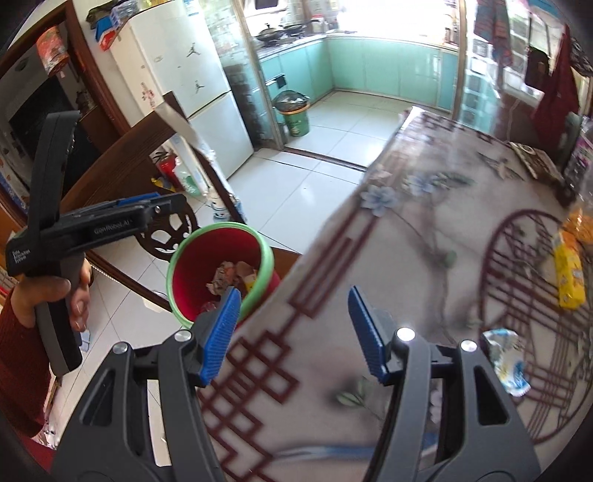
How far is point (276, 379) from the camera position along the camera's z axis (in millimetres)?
227

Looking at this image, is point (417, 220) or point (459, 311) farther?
point (417, 220)

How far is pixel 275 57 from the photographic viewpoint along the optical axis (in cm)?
155.0

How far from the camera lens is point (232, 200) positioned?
0.639 meters

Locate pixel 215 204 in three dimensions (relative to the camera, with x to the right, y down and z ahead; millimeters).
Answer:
(-244, -87, 667)

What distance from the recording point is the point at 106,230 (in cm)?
10.9

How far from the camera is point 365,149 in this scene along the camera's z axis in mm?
1600

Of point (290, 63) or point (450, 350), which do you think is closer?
point (450, 350)

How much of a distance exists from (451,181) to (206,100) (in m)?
1.508

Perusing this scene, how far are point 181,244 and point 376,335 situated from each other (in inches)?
19.58

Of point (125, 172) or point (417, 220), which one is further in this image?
point (125, 172)

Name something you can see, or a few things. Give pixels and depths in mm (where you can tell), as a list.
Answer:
- orange bag (582,222)
- patterned desk cloth (426,229): 299 mm
- crumpled silvery-blue wrapper (506,363)
- yellow packet (569,270)
- red sleeve (22,363)

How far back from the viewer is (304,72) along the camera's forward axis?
190.4 centimetres

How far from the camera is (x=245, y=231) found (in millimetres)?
478

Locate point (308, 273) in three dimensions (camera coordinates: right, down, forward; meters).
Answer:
(0.017, 0.055, 0.301)

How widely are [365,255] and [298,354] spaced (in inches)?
6.12

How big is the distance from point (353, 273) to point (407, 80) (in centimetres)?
249.5

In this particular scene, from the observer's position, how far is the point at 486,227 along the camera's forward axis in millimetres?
273
